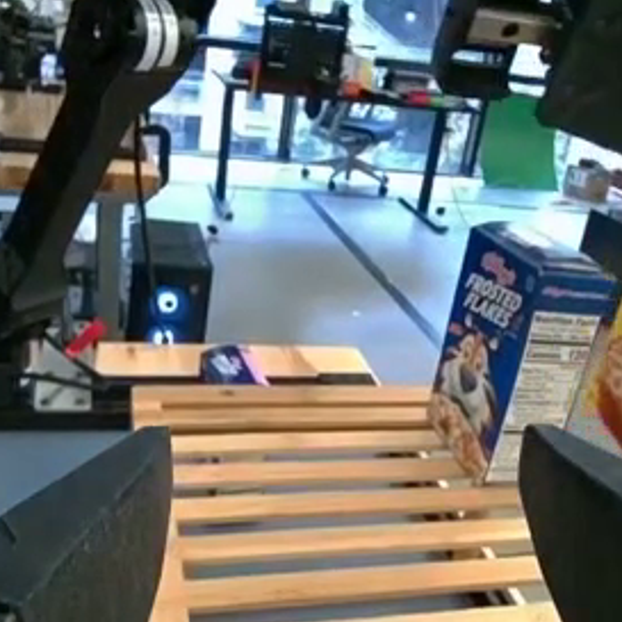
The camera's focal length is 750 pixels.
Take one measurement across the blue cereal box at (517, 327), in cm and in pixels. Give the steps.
True span ≈ 12.6 cm
Edge pixels: (460, 462), (554, 242)
Span in the image = sqrt((554 - 460)^2 + (462 - 242)^2) = 239 px
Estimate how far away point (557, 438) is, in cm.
9.9
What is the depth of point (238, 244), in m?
3.75
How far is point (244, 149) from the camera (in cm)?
488.1
